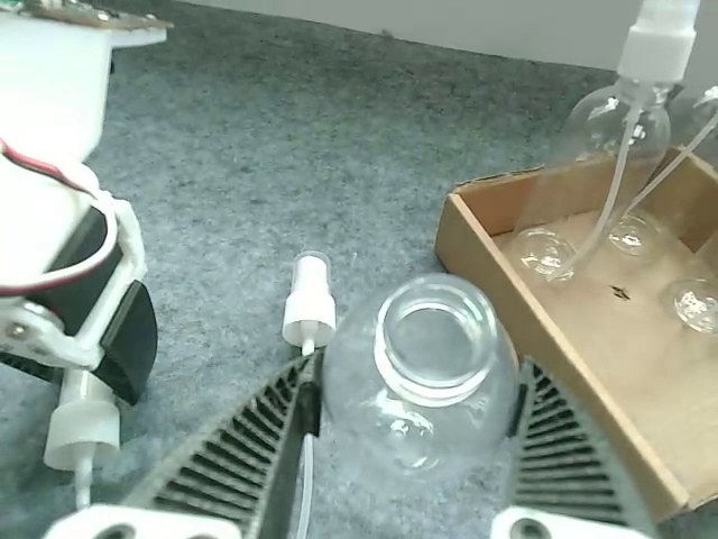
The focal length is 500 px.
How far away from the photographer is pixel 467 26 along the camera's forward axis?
40.2 centimetres

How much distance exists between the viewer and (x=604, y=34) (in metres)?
0.394

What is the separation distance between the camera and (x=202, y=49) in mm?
367

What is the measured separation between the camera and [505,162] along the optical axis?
0.325m

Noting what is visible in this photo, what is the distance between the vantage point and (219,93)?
336 mm

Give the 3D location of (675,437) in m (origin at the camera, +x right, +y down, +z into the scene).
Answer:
(0.129, 0.071, 0.215)

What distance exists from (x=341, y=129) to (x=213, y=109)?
0.083 meters

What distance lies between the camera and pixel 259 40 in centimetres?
38.4

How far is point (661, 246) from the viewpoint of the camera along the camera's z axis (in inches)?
11.39

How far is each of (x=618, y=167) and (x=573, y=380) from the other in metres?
0.092

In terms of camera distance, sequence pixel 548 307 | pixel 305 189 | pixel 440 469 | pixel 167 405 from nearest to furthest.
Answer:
1. pixel 440 469
2. pixel 167 405
3. pixel 548 307
4. pixel 305 189

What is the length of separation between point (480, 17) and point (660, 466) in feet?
1.145

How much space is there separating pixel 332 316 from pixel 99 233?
103 millimetres

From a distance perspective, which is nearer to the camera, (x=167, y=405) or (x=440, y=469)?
(x=440, y=469)

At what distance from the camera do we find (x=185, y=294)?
0.764 feet

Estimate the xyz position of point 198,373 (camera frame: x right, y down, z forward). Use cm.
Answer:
(-7.2, 4.2, 20.9)

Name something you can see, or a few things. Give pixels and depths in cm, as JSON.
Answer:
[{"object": "open bottle", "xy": [432, 387], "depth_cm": 10.5}]

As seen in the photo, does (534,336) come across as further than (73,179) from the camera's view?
Yes
